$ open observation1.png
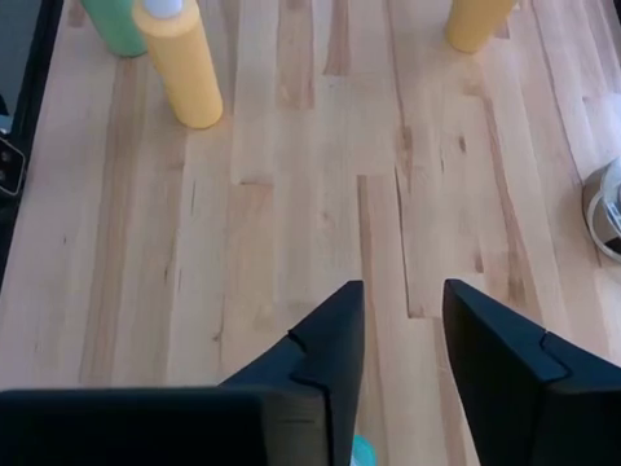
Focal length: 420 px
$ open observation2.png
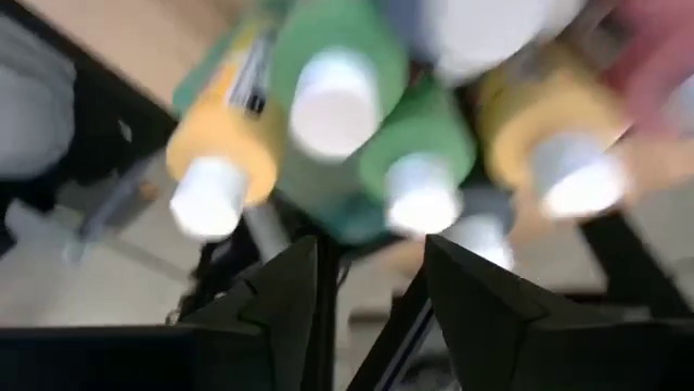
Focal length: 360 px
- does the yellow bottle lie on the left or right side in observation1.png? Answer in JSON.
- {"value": "left"}
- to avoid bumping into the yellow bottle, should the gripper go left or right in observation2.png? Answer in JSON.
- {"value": "left"}
